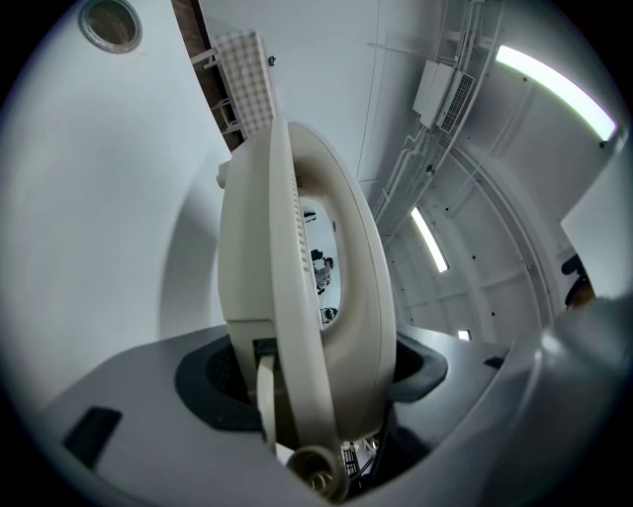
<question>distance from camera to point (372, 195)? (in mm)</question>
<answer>3391</answer>
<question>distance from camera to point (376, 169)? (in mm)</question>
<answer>2710</answer>
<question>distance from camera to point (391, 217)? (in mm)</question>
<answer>3375</answer>
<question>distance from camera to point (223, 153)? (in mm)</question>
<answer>189</answer>
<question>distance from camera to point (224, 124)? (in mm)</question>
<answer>1301</answer>
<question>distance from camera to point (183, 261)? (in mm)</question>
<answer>110</answer>
